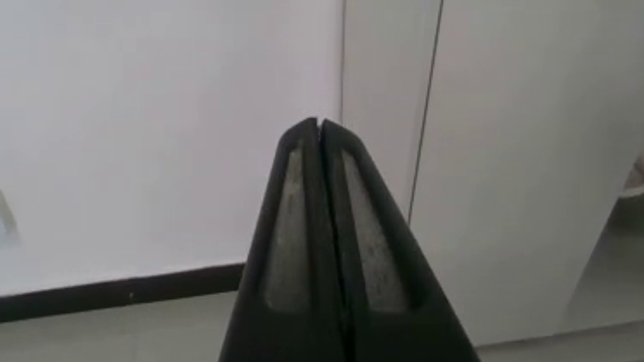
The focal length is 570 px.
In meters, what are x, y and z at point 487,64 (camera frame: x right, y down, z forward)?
(0.130, -0.093, 0.462)

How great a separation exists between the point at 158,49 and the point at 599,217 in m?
0.529

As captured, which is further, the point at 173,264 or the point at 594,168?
the point at 173,264

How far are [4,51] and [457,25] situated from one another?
1.650ft

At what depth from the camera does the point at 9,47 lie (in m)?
0.613

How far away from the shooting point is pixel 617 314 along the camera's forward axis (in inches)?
32.17

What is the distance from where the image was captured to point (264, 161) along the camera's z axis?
784 millimetres

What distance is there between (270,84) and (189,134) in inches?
5.05

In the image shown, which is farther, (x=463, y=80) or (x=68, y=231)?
(x=68, y=231)

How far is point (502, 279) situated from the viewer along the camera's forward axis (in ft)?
2.208

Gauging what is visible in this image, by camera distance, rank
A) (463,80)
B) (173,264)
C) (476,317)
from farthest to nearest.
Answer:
(173,264) > (476,317) > (463,80)

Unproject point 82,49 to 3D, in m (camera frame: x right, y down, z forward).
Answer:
(-0.283, -0.154, 0.635)

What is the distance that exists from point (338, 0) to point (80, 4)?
0.296 metres

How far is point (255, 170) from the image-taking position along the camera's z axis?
0.800 meters

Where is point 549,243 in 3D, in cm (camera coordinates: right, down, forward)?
(24.5, 6.8, 64.3)

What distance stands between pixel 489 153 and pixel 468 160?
0.020 meters

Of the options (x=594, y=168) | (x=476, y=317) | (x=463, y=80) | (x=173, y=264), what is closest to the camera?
(x=463, y=80)

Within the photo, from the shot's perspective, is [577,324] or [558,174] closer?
[558,174]

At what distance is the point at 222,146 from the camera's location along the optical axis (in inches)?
30.06

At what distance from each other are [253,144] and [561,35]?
1.399ft

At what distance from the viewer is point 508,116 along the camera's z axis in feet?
1.654

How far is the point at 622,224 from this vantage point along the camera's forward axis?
2.994 feet

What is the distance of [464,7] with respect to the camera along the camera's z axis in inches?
16.58
